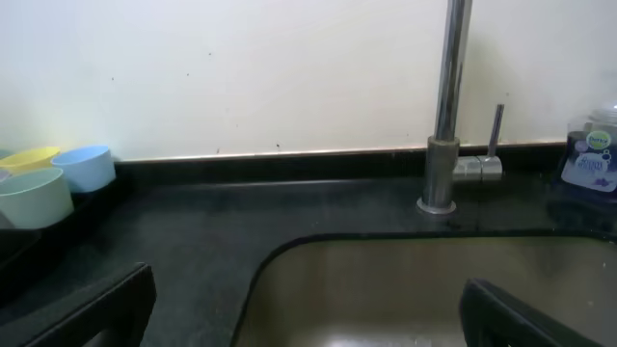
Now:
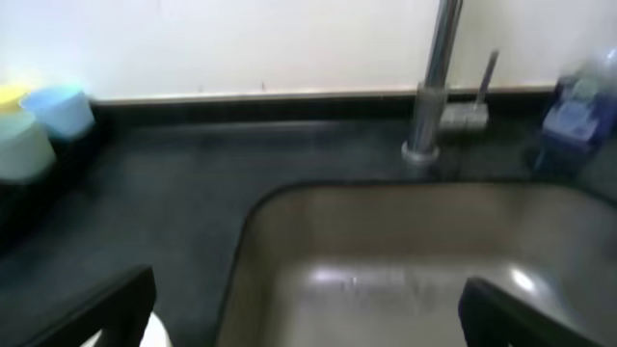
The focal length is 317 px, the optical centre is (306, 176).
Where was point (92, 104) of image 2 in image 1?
[116, 162]
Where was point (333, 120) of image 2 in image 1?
[346, 178]
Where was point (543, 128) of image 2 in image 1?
[562, 181]
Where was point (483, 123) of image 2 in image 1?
[498, 175]
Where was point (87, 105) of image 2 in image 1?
[111, 163]
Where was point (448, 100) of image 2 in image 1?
[460, 154]
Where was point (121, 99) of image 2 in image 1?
[144, 159]
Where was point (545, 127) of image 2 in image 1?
[564, 180]
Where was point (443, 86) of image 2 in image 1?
[454, 139]
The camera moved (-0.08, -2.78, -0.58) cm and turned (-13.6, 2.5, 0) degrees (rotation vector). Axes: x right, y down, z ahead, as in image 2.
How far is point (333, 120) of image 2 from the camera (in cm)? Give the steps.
Match in image 1: (346, 178)
Lens distortion: small
Corrected for the turn = (346, 178) rotated by (13.6, -2.5, 0) degrees = (333, 102)
Parallax in y = 102 − 120 = -18 px
Pixels from centre = 102 − 176 = -74 px
Depth = (focal length × move down − pixels from centre × move ahead) ÷ parallax = (317 × (-2.78) − (-74) × (-0.58)) ÷ (-18) = (-881.26 − 42.92) ÷ (-18) = -924.18 ÷ (-18) = 51.3 cm
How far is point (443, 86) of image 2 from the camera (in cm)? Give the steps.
Match in image 1: (454, 139)
Lens distortion: small
Corrected for the turn = (454, 139) rotated by (13.6, -2.5, 0) degrees = (445, 61)
Parallax in y = 61 − 86 = -25 px
Pixels from centre = 61 − 176 = -115 px
Depth = (focal length × move down − pixels from centre × move ahead) ÷ parallax = (317 × (-2.78) − (-115) × (-0.58)) ÷ (-25) = (-881.26 − 66.7) ÷ (-25) = -947.96 ÷ (-25) = 37.9 cm
